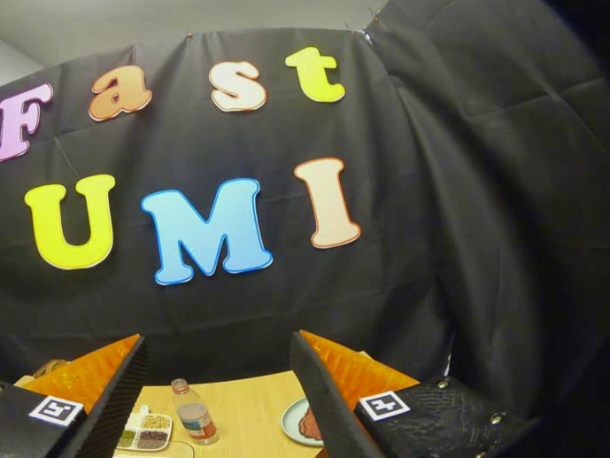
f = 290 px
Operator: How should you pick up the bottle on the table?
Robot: Grip its sides gently and keep it upright
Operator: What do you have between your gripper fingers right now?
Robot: Nothing, they're empty
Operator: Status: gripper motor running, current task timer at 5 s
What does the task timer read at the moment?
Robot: The task timer reads 5 s.
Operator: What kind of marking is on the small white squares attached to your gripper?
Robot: They carry black-and-white square patterns that look like fiducial markers.
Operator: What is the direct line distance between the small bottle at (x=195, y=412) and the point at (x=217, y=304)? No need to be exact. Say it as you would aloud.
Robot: Forty-one centimetres
